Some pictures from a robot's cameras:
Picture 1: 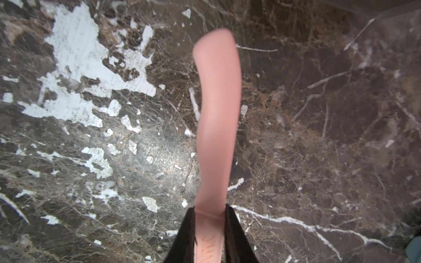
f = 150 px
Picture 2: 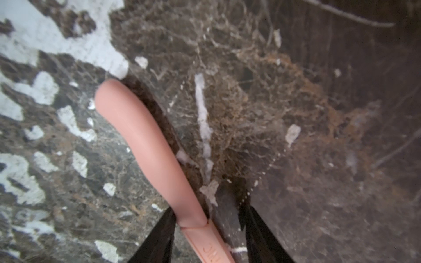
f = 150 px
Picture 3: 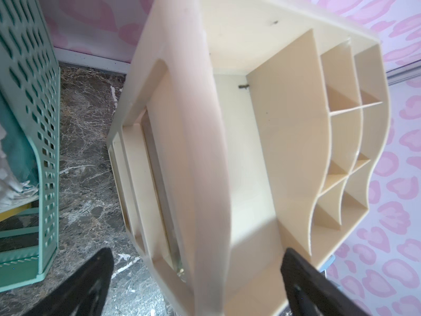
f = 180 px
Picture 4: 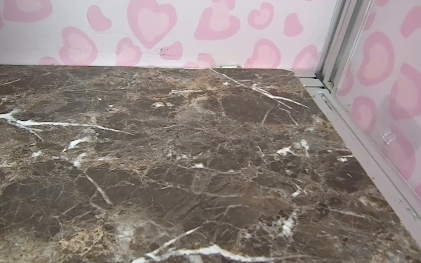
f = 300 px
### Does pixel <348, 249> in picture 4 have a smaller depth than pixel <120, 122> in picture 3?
No

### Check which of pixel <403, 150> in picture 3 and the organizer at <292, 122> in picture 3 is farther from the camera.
pixel <403, 150> in picture 3

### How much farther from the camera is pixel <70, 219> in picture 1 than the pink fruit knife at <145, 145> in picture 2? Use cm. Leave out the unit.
9.8

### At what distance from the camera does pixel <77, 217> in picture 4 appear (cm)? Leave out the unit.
23.6

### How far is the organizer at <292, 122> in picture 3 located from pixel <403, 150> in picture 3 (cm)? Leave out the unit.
66.2

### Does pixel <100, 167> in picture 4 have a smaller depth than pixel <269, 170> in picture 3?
No

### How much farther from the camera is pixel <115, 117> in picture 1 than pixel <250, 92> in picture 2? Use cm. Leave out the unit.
7.0

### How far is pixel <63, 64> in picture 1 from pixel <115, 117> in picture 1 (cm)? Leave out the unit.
5.7

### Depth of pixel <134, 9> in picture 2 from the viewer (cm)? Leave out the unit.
6.3

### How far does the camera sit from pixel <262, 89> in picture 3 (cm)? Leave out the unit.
13.3

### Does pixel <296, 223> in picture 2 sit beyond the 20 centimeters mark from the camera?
No

